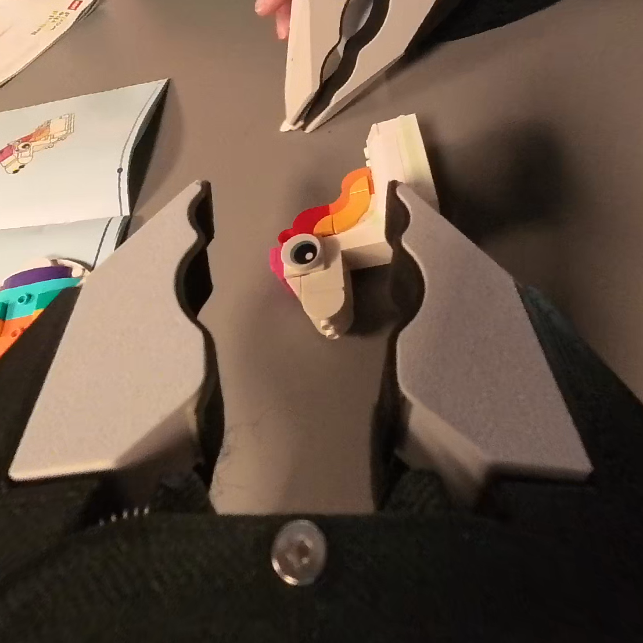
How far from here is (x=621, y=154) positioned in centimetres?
20.0

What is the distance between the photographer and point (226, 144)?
9.82 inches

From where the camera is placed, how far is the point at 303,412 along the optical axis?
17.7 cm

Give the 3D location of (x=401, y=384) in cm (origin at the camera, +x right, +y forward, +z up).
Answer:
(1.2, 7.7, -0.9)

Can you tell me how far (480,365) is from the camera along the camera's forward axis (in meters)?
0.08

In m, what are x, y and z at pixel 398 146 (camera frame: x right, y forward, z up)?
(0.031, 0.182, 0.072)

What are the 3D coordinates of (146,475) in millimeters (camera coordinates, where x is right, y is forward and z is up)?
(-24, 69, -20)

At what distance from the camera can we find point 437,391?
0.08 metres

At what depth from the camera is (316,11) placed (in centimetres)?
19.0

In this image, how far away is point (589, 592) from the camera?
5.5 centimetres

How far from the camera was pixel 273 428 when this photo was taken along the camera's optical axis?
176 mm

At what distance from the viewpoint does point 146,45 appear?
31.8 cm
